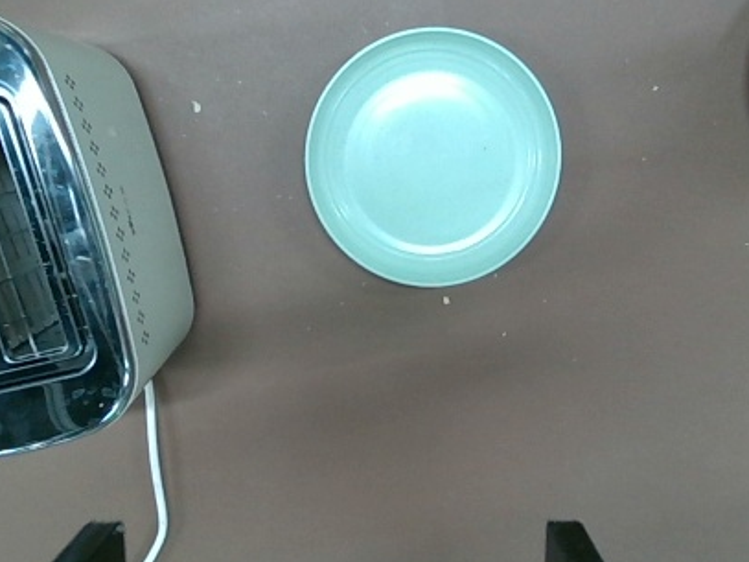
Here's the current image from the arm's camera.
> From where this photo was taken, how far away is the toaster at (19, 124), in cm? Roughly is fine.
38 cm.
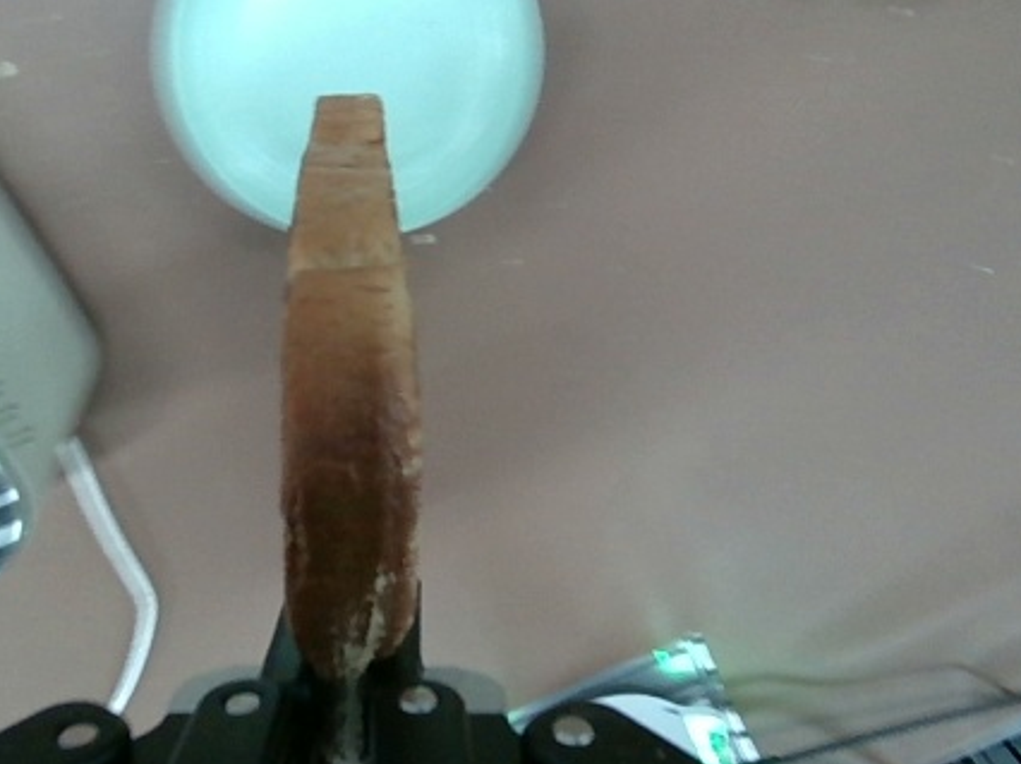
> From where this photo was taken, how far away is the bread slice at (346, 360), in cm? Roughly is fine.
12 cm.
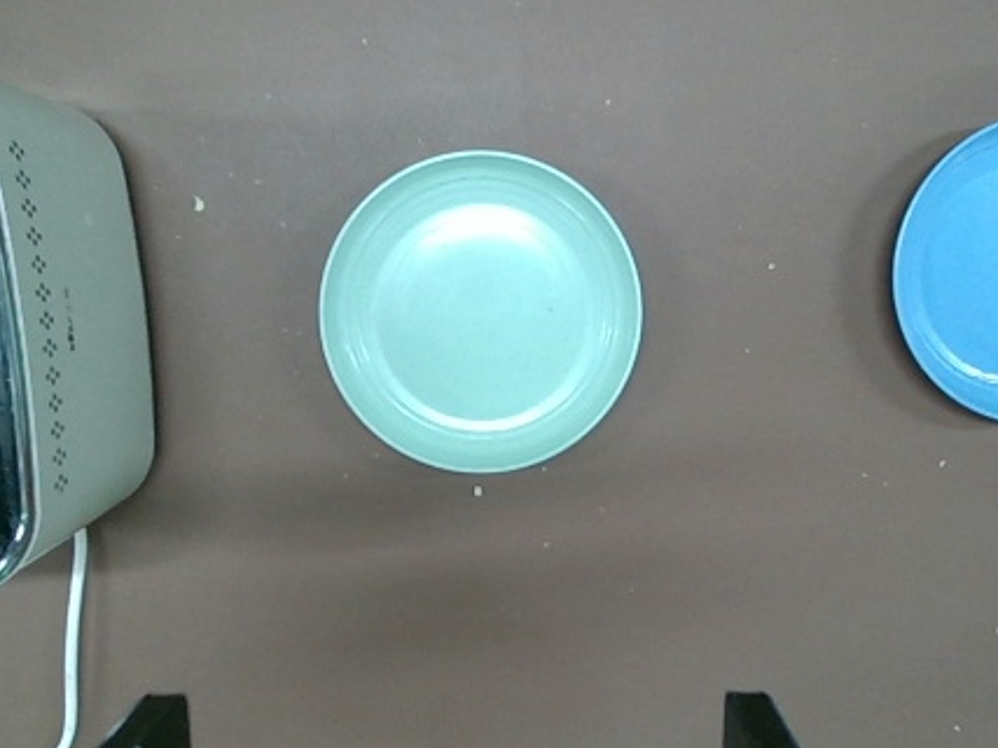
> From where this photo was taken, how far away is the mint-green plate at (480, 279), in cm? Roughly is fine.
57 cm.
